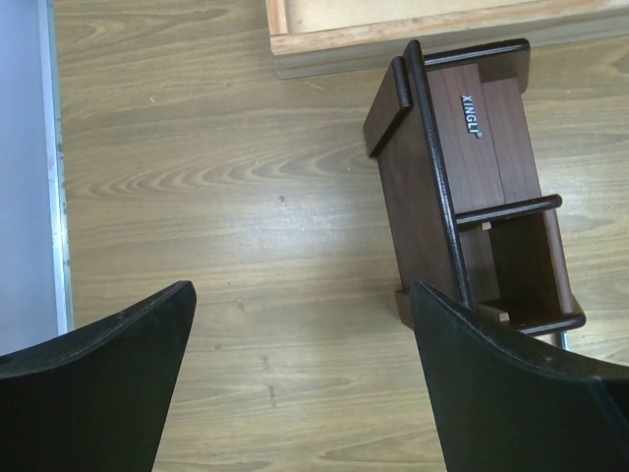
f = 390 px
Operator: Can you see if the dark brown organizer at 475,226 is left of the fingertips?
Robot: no
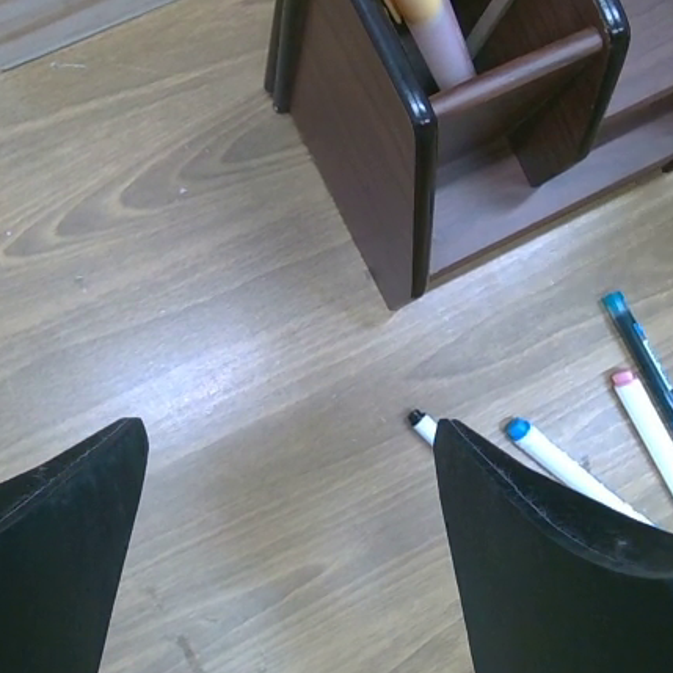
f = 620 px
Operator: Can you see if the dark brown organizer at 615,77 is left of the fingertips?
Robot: no
